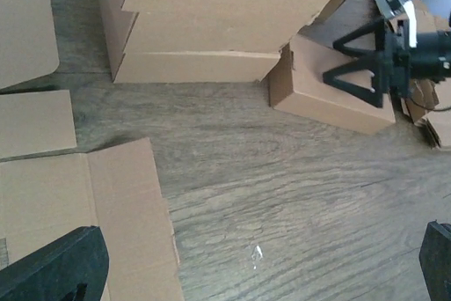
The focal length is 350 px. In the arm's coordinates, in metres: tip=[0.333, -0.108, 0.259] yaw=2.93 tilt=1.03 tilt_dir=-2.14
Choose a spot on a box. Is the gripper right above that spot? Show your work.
Box: at (300, 92)
Where the gripper would land: (114, 286)
Error right in the image ≈ 0.168 m
Error up in the image ≈ 0.215 m
Image right, in the arm's axes = (cos(yaw), sin(yaw)) = (cos(2.93), sin(2.93)) = (-0.978, 0.210)
Image up, in the arm's axes = (-sin(yaw), cos(yaw)) = (-0.210, -0.978)
Move = error right · image right + error up · image up = 0.168 · (-0.978, 0.210) + 0.215 · (-0.210, -0.978) = (-0.209, -0.175) m
New position = tip + move = (0.333, -0.108) + (-0.209, -0.175) = (0.124, -0.283) m
Distance to move = √((-0.209)² + (-0.175)²) = 0.273 m
Lined up (within 0.02 m)? 0.273 ≥ 0.02, so no
